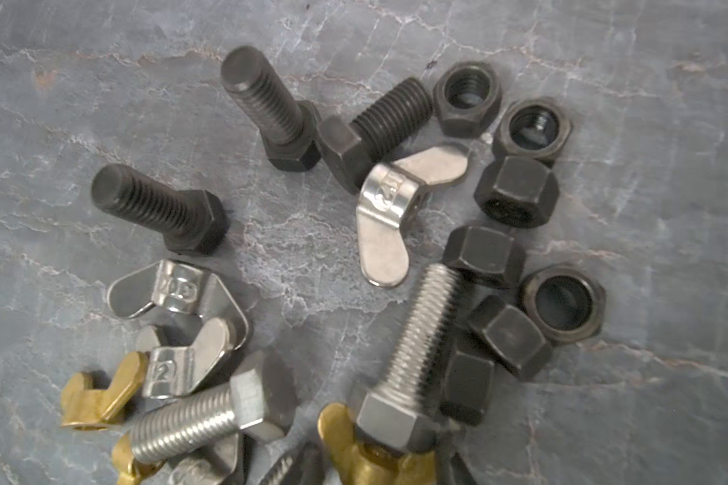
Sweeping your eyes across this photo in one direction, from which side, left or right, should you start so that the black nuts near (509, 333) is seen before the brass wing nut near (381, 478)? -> Right
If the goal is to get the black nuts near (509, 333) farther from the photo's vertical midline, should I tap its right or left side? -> Left
